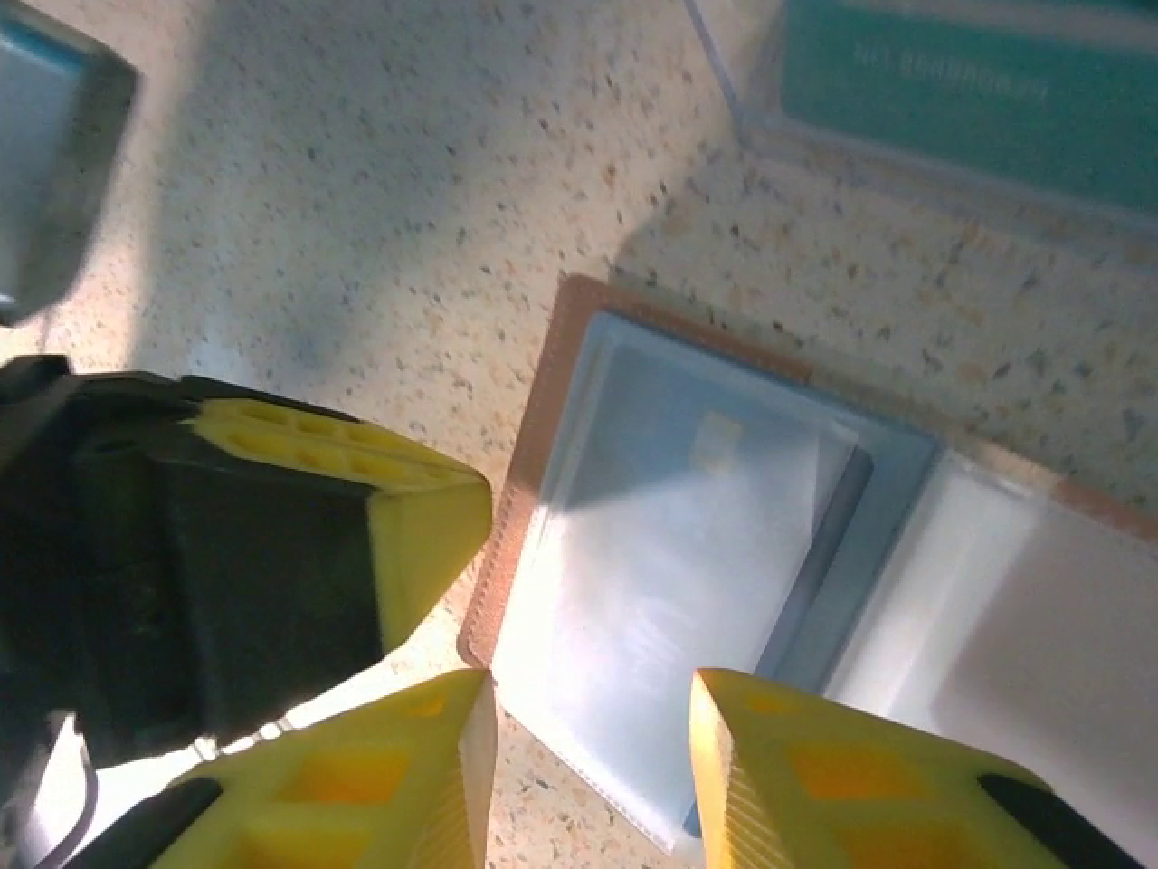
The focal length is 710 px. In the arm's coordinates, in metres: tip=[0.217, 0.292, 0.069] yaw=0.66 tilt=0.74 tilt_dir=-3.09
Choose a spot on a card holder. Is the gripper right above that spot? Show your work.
Card holder: pixel (543, 391)
Spot straight below the gripper: (737, 620)
Offset right in the image ≈ -0.054 m
Offset up in the image ≈ 0.042 m
Image right, in the arm's axes = (cos(yaw), sin(yaw)) = (cos(0.66), sin(0.66)) = (0.790, 0.613)
Image up, in the arm's axes = (-sin(yaw), cos(yaw)) = (-0.613, 0.790)
Move = offset right × image right + offset up × image up = -0.054 × (0.790, 0.613) + 0.042 × (-0.613, 0.790) = (-0.068, 0.000) m
New position = tip + move = (0.217, 0.292) + (-0.068, 0.000) = (0.149, 0.292) m
Distance to move = √((-0.068)² + 0.000²) = 0.068 m
Lined up (within 0.02 m)? 0.068 ≥ 0.02, so no
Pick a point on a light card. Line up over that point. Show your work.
Light card: pixel (706, 525)
Spot straight below the gripper: (737, 620)
Offset right in the image ≈ -0.006 m
Offset up in the image ≈ 0.016 m
Image right, in the arm's axes = (cos(yaw), sin(yaw)) = (cos(0.66), sin(0.66)) = (0.790, 0.613)
Image up, in the arm's axes = (-sin(yaw), cos(yaw)) = (-0.613, 0.790)
Move = offset right × image right + offset up × image up = -0.006 × (0.790, 0.613) + 0.016 × (-0.613, 0.790) = (-0.015, 0.009) m
New position = tip + move = (0.217, 0.292) + (-0.015, 0.009) = (0.202, 0.301) m
Distance to move = √((-0.015)² + 0.009²) = 0.017 m
Lined up already (within 0.02 m)? 0.017 < 0.02, so yes
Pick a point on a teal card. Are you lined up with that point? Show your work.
Teal card: pixel (959, 82)
Spot straight below the gripper: (737, 620)
Offset right in the image ≈ 0.035 m
Offset up in the image ≈ 0.083 m
Image right, in the arm's axes = (cos(yaw), sin(yaw)) = (cos(0.66), sin(0.66)) = (0.790, 0.613)
Image up, in the arm's axes = (-sin(yaw), cos(yaw)) = (-0.613, 0.790)
Move = offset right × image right + offset up × image up = 0.035 × (0.790, 0.613) + 0.083 × (-0.613, 0.790) = (-0.023, 0.087) m
New position = tip + move = (0.217, 0.292) + (-0.023, 0.087) = (0.194, 0.379) m
Distance to move = √((-0.023)² + 0.087²) = 0.090 m
Lined up (within 0.02 m)? 0.090 ≥ 0.02, so no
